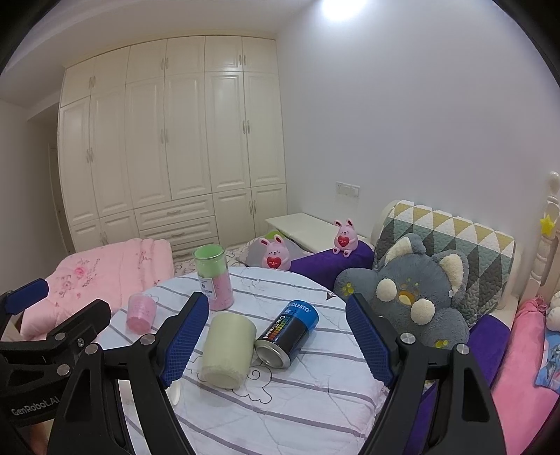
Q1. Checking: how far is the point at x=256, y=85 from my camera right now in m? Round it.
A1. 1.8m

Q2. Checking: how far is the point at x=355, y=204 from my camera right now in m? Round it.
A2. 1.4m

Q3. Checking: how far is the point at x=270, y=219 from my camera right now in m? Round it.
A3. 1.9m

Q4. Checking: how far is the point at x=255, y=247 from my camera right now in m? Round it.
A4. 1.5m

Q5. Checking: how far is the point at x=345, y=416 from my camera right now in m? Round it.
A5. 0.2m

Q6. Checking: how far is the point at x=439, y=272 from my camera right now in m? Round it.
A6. 0.6m

